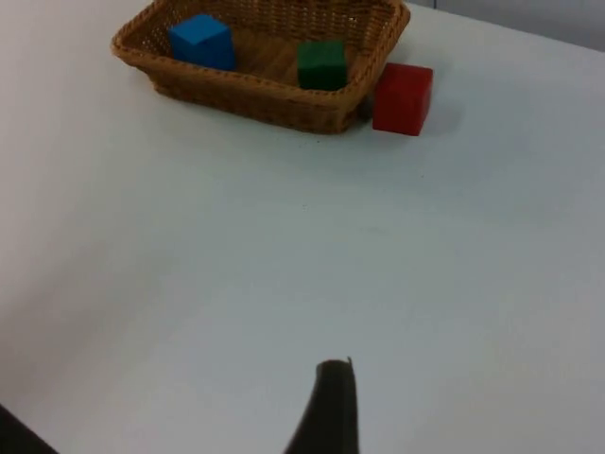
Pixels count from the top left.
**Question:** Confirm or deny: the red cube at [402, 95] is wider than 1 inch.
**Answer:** yes

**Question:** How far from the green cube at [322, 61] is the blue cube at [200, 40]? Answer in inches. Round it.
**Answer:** 6 inches

